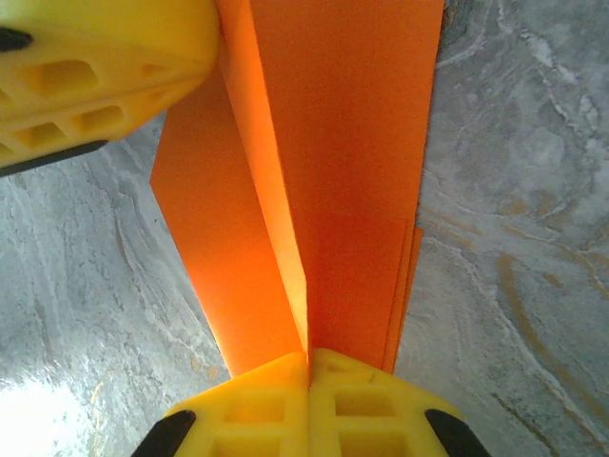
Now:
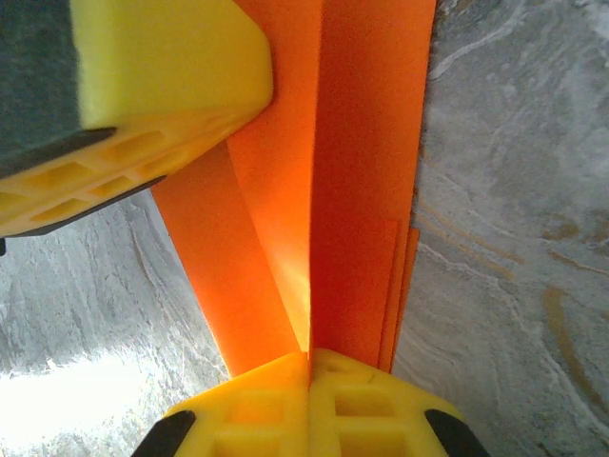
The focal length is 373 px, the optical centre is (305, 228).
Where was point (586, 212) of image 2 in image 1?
[531, 192]
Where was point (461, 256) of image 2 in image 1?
[430, 231]
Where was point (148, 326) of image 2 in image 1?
[121, 311]
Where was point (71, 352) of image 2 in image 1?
[28, 345]
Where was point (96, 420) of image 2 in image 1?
[45, 417]
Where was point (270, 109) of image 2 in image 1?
moved
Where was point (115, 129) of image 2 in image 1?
moved
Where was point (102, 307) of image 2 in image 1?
[71, 295]
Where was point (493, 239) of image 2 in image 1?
[457, 216]
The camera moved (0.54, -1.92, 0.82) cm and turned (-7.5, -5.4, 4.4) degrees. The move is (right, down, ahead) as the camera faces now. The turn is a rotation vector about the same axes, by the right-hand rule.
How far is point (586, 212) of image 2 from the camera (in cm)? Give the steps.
Match in image 1: (531, 192)
Lens distortion: small
With the camera's turn undone = (531, 192) rotated by (7.5, 5.4, -4.4) degrees = (583, 117)
Shift in y = 117 - 212 = -95 px
Pixels from centre = 117 - 228 = -111 px
Depth = (focal length · move down - pixels from centre · move ahead) / shift = (373 · (-1.92) - (-111) · 0.82) / (-95) = (-716.16 - (-91.02)) / (-95) = -625.14 / (-95) = 6.6 cm
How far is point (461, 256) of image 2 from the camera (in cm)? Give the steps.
Match in image 1: (430, 231)
Lens distortion: small
With the camera's turn undone = (430, 231) rotated by (7.5, 5.4, -4.4) degrees = (470, 170)
Shift in y = 170 - 256 = -86 px
Pixels from centre = 170 - 228 = -58 px
Depth = (focal length · move down - pixels from centre · move ahead) / shift = (373 · (-1.92) - (-58) · 0.82) / (-86) = (-716.16 - (-47.56)) / (-86) = -668.6 / (-86) = 7.8 cm
